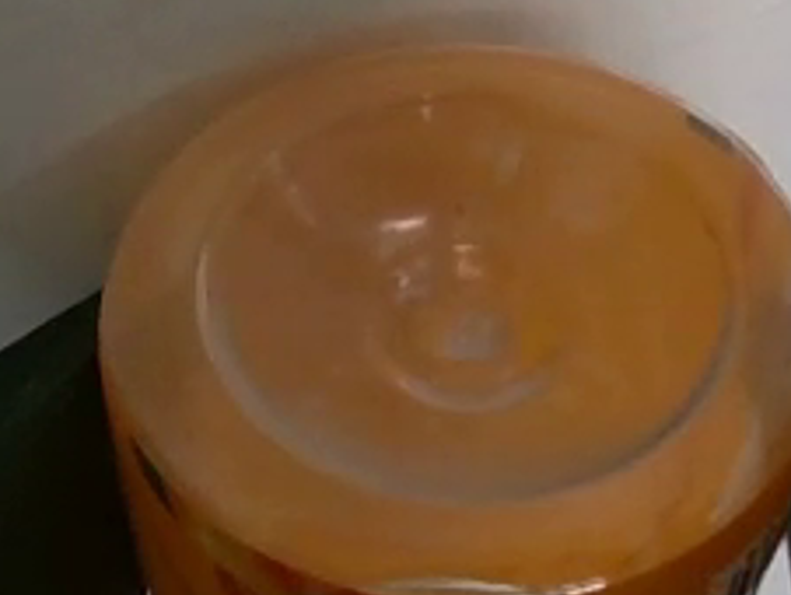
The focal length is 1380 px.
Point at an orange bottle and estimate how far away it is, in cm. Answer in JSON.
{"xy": [467, 327], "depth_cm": 11.4}
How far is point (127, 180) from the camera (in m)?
0.137
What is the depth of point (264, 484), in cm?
10.2
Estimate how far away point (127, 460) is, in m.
0.108
